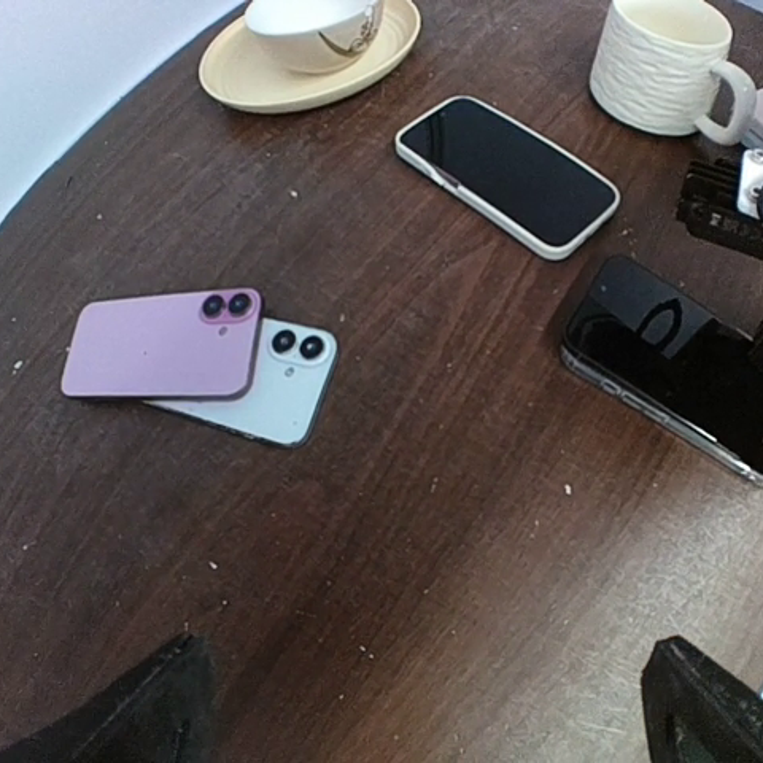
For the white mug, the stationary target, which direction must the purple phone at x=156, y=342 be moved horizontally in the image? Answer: Right
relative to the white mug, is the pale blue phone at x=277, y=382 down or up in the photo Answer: Down
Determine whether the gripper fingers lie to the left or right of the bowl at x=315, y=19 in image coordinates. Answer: Right
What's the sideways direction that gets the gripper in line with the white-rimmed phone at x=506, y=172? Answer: Right
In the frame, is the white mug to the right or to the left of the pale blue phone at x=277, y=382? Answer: Right
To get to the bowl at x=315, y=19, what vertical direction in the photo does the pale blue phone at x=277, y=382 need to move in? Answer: Up
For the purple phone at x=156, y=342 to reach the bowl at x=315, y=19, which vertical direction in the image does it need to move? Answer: Up
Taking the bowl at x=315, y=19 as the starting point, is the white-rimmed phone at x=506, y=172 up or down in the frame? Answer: Down
